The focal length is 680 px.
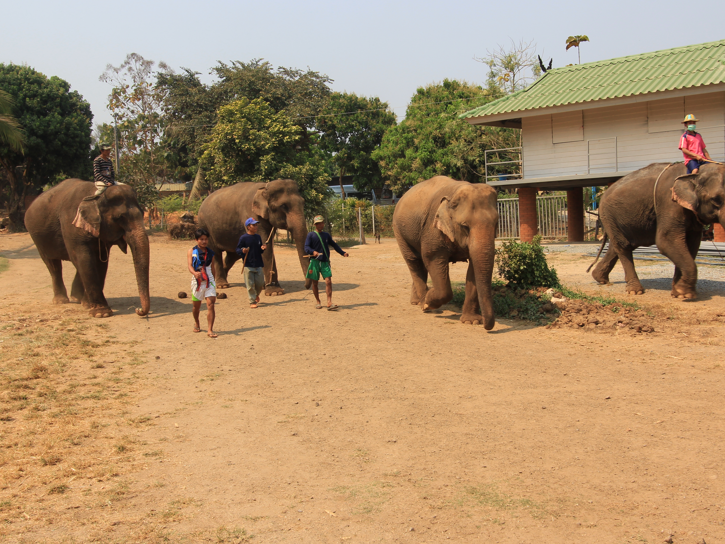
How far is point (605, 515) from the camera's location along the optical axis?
167 inches

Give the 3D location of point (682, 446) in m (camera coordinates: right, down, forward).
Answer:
(2.56, 1.40, 5.28)

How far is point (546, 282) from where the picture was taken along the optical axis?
12182 millimetres

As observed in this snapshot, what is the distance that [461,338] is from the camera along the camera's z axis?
975 centimetres

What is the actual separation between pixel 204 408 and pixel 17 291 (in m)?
10.6

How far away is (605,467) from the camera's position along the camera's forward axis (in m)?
4.98

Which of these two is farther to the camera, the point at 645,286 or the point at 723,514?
the point at 645,286

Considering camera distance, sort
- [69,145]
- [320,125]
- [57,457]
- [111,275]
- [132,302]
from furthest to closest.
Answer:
1. [320,125]
2. [69,145]
3. [111,275]
4. [132,302]
5. [57,457]

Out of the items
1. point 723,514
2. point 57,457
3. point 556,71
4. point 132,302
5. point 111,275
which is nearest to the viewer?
point 723,514

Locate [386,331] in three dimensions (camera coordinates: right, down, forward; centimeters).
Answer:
(37, 91, 1036)

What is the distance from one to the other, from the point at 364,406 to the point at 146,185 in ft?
93.2

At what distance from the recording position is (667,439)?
5.45 metres

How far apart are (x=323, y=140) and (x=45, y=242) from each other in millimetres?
39553

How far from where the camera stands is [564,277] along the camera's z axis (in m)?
16.2

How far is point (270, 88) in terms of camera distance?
37417mm

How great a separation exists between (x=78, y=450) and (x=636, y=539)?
14.4 ft

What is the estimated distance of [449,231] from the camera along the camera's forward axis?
1024 centimetres

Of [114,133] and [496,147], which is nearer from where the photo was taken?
[496,147]

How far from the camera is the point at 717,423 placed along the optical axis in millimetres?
5749

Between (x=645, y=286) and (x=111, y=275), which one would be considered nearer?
(x=645, y=286)

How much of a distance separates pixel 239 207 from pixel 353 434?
9.74 metres

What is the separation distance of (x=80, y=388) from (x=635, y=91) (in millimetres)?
20592

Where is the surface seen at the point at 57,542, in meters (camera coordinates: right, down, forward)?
(-1.82, 1.61, 4.15)
